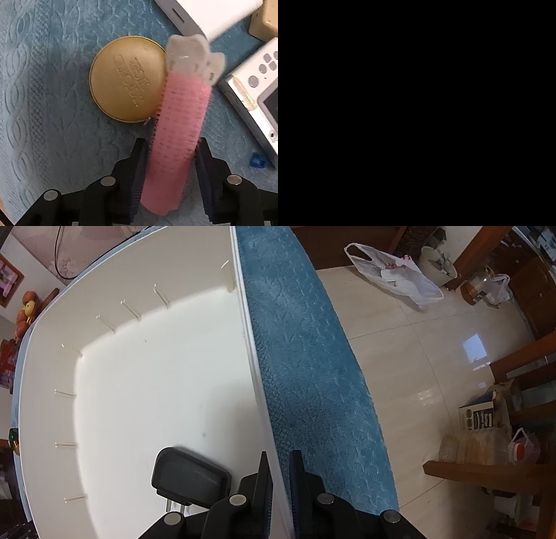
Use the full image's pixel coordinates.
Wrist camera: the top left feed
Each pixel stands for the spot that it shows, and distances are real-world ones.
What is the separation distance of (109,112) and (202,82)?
5.4 centimetres

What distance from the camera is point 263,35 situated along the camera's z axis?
0.107 meters

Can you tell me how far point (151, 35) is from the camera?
0.390 feet

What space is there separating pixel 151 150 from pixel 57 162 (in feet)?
0.223

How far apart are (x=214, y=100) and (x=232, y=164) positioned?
4.7cm

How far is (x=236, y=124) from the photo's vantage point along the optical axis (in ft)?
0.393

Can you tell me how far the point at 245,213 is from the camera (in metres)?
0.056

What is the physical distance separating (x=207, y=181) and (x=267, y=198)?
29mm

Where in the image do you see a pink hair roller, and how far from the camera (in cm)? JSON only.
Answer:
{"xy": [180, 126], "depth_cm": 10.2}

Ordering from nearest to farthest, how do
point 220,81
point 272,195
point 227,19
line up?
1. point 272,195
2. point 227,19
3. point 220,81

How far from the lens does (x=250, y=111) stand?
4.03 inches

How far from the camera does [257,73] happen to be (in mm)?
101

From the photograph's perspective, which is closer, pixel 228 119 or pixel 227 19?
pixel 227 19

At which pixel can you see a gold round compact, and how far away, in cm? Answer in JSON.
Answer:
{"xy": [127, 78], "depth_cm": 10.7}

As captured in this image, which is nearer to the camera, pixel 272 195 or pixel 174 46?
pixel 272 195

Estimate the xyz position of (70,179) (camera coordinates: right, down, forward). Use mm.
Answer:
(-50, 48, 127)

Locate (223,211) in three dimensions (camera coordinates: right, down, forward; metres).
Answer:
(0.032, 0.040, 0.065)

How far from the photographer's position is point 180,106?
0.330 ft

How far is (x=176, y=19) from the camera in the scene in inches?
4.30
